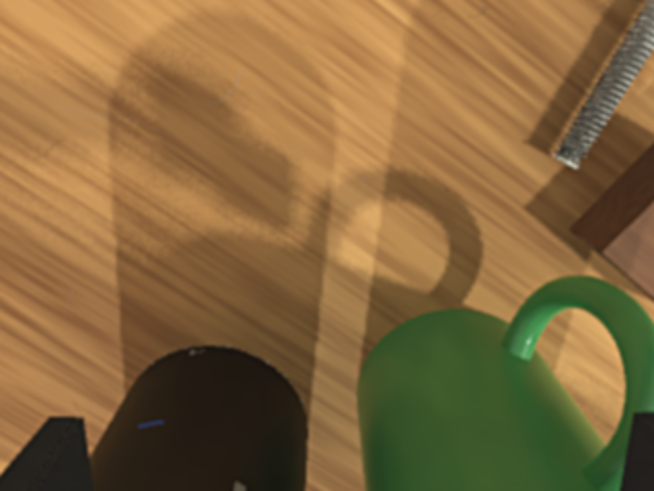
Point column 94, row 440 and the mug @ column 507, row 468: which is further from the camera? point column 94, row 440
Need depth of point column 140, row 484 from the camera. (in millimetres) 148
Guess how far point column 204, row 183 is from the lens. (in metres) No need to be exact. 0.21
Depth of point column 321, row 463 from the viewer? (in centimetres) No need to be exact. 24
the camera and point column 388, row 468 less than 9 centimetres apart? No.
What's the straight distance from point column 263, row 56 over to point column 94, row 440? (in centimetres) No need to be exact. 17
